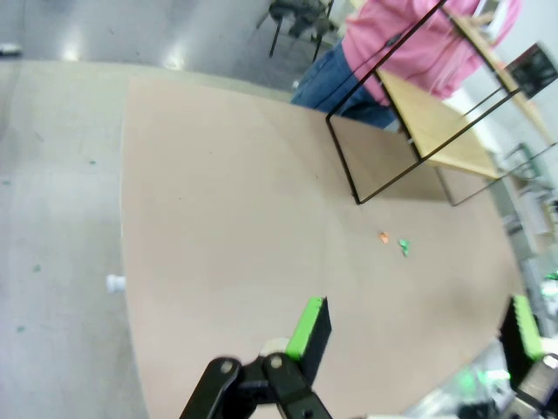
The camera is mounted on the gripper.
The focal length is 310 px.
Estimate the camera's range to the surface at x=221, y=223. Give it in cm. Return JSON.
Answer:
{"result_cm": 48.3}
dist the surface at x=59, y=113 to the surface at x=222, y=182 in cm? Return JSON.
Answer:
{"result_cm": 128.6}
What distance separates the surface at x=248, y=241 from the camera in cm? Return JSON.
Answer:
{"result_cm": 50.6}
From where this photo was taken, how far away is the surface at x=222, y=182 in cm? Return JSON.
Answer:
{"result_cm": 52.2}
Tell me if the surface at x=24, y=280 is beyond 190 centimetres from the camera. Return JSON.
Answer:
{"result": false}
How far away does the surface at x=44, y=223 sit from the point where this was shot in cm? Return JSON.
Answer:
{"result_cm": 98.2}
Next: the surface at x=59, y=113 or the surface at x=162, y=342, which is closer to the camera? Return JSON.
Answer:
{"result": "surface at x=162, y=342"}
